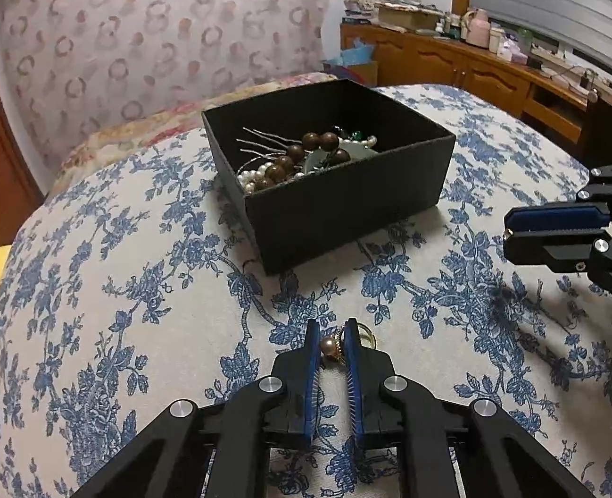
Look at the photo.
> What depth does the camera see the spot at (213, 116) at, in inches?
Its depth is about 7.7 in.
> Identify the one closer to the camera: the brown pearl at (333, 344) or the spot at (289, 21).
The nearer one is the brown pearl at (333, 344).
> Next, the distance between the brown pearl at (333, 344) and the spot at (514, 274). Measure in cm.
Close to 12.3 cm.
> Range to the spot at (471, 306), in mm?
About 136 mm.
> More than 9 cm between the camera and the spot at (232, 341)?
Yep
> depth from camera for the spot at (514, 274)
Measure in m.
Roughly 0.146 m from the viewpoint.
